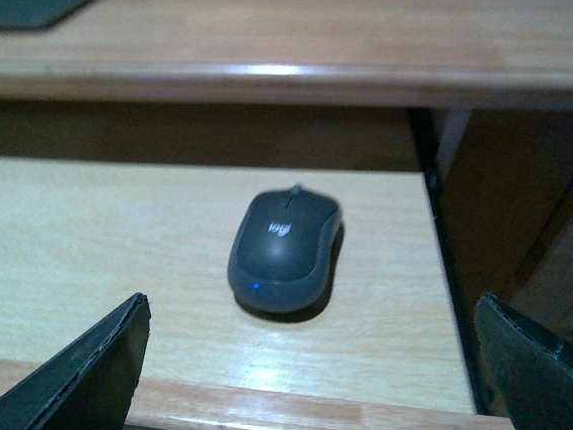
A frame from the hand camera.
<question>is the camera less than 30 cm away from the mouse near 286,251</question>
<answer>yes</answer>
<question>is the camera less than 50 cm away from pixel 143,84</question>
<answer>yes</answer>
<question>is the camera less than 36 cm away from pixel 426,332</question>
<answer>yes</answer>
